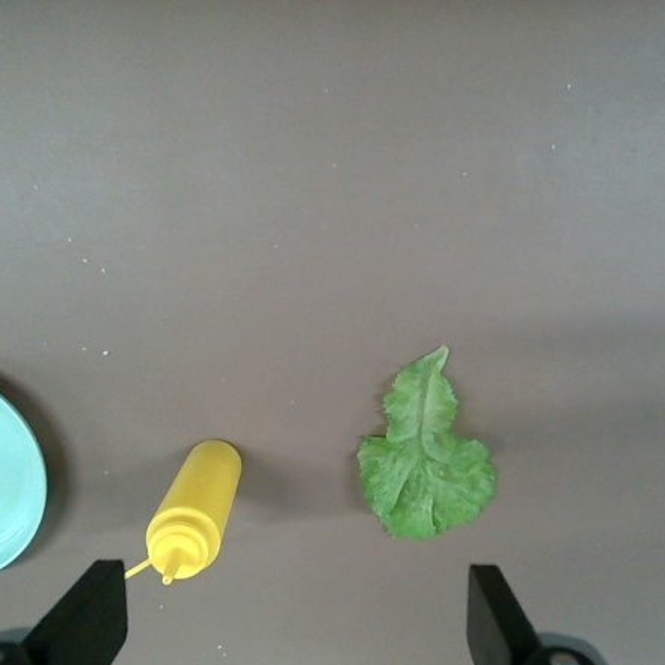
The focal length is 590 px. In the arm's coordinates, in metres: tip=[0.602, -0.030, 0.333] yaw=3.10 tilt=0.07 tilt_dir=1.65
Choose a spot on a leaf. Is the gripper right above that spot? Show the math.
Leaf: at (425, 453)
Where the gripper would land: (321, 363)
Error right in the image: about 0.087 m
Error up in the image: about -0.075 m
Image right, in the arm's axes = (cos(yaw), sin(yaw)) = (cos(3.10), sin(3.10)) = (-0.999, 0.042)
Image up, in the arm's axes = (-sin(yaw), cos(yaw)) = (-0.042, -0.999)
Move = error right * image right + error up * image up = 0.087 * (-0.999, 0.042) + (-0.075) * (-0.042, -0.999) = (-0.084, 0.079) m
New position = tip + move = (0.602, -0.030) + (-0.084, 0.079) = (0.518, 0.049) m
Length of the move = sqrt((-0.084)^2 + 0.079^2) = 0.115 m
Lined up (within 0.02 m)? 0.115 >= 0.02, so no
